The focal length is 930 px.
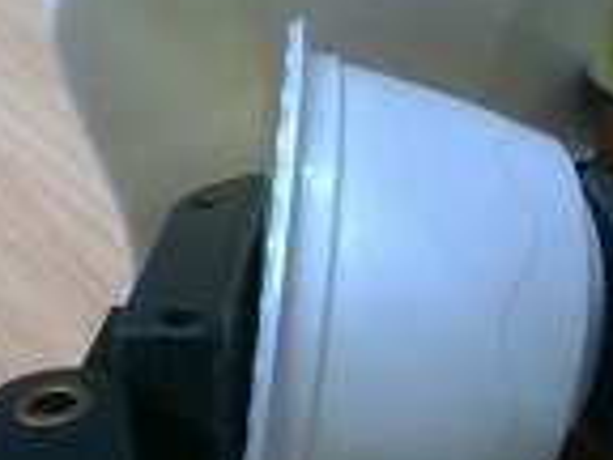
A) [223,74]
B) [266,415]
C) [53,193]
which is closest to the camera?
[266,415]

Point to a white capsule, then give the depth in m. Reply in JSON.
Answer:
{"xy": [419, 300], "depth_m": 0.079}

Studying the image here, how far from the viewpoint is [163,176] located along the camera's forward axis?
99 mm

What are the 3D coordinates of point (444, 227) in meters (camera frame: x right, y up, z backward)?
(0.012, 0.000, -0.082)

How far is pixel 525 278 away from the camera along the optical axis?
0.272ft

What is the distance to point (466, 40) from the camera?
13.4 cm

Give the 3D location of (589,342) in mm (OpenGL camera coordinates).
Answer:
(26, -10, -85)

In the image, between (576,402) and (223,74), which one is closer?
(576,402)

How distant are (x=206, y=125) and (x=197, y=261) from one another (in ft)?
0.084

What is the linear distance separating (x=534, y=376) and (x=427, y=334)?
1.1cm

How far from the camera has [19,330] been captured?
7.59 inches

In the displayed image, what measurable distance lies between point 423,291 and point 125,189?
0.042m

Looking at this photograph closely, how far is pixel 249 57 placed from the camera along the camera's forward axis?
108 millimetres

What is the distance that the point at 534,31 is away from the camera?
0.471ft

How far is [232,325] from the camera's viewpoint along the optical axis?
0.247 feet

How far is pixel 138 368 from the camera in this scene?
0.072 m

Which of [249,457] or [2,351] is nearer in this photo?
[249,457]

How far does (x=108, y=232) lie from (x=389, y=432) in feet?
0.443
